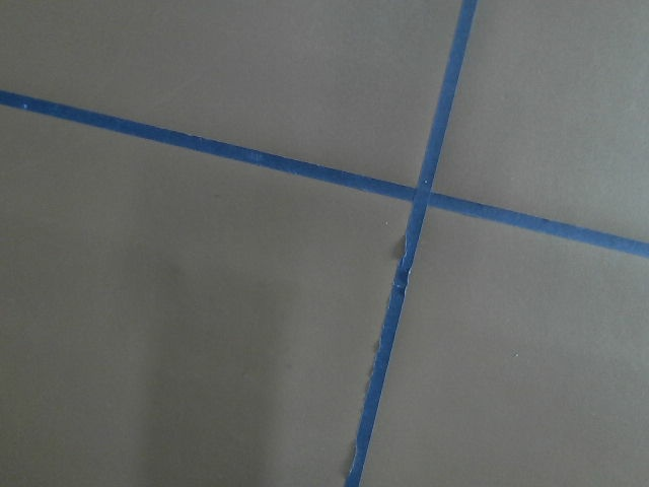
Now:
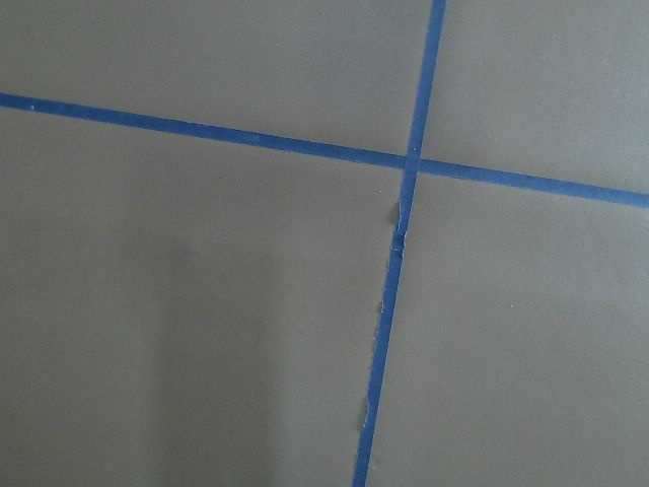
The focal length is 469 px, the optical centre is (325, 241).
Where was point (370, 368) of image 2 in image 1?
[361, 411]
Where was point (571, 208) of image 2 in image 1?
[587, 256]
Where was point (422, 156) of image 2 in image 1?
[433, 190]
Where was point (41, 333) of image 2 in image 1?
[13, 345]
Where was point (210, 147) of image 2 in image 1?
[210, 163]
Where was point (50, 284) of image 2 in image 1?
[28, 294]
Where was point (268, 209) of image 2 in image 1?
[266, 233]
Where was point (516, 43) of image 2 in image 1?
[541, 78]
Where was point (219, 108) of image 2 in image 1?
[223, 122]
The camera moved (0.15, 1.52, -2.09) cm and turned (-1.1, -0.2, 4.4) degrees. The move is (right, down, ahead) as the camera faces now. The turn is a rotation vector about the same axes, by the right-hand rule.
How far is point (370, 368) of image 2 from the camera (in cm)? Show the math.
Match in image 1: (361, 411)
Lens distortion: small
Corrected for the turn = (361, 411) rotated by (1.1, 0.2, -4.4) degrees = (375, 398)
Shift in y = 398 − 368 = 30 px
Pixels from centre = 398 − 241 = 157 px
Depth = (focal length × move down − pixels from centre × move ahead) / shift = (469 × 1.52 − 157 × (-2.09)) / 30 = (712.88 − (-328.13)) / 30 = 1041.01 / 30 = 34.7 cm
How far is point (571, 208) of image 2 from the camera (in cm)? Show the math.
Match in image 1: (587, 256)
Lens distortion: small
Corrected for the turn = (587, 256) rotated by (1.1, 0.2, -4.4) degrees = (589, 227)
Shift in y = 227 − 208 = 19 px
Pixels from centre = 227 − 241 = -14 px
Depth = (focal length × move down − pixels from centre × move ahead) / shift = (469 × 1.52 − (-14) × (-2.09)) / 19 = (712.88 − 29.26) / 19 = 683.62 / 19 = 36.0 cm
